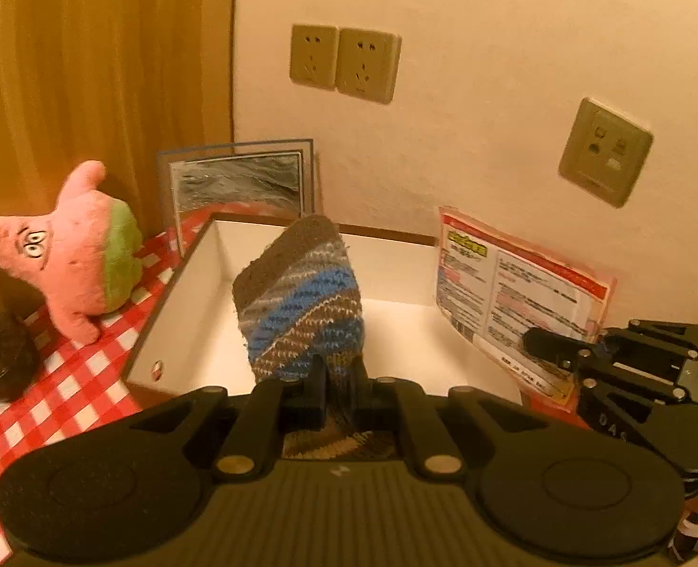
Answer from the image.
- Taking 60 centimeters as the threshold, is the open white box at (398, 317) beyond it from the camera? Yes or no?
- No.
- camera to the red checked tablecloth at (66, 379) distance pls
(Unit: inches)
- 12.7 inches.
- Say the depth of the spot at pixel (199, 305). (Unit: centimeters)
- 39.4 centimeters.
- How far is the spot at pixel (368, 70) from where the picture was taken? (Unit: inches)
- 14.6 inches.
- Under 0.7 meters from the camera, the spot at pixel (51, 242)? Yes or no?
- Yes.
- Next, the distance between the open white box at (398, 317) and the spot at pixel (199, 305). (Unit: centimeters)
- 25.4 centimeters.
